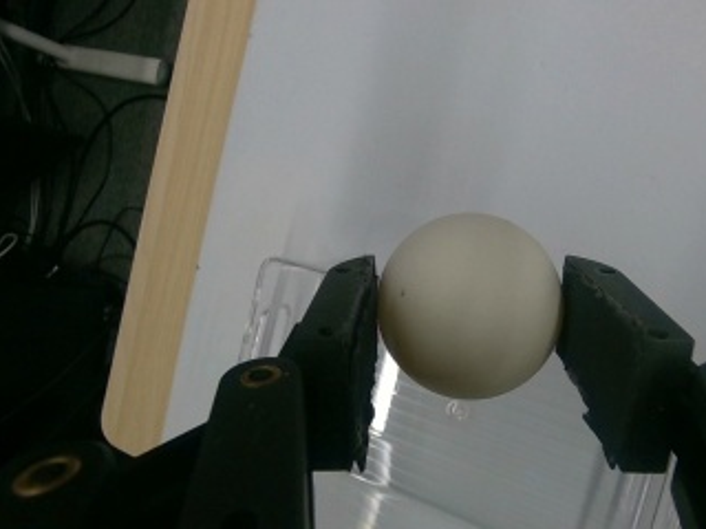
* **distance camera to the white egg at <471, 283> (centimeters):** 9.3
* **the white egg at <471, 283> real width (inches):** 1.4
